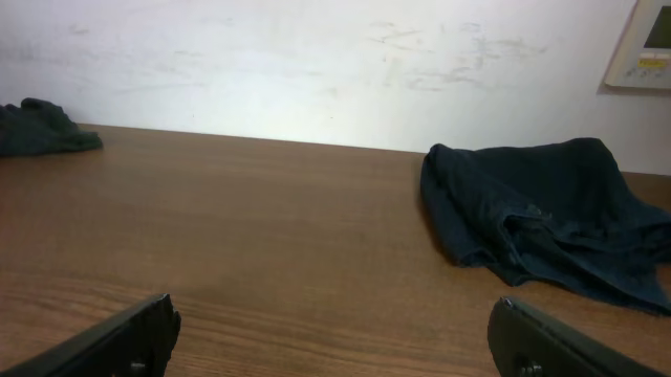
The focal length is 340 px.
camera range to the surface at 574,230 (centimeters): 40.3
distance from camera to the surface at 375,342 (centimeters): 27.4
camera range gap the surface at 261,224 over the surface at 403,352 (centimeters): 14.0
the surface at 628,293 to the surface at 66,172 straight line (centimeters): 71.3
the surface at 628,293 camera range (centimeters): 32.2
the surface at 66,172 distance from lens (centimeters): 50.2
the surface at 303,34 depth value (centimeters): 54.3
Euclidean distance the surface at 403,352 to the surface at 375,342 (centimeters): 2.2
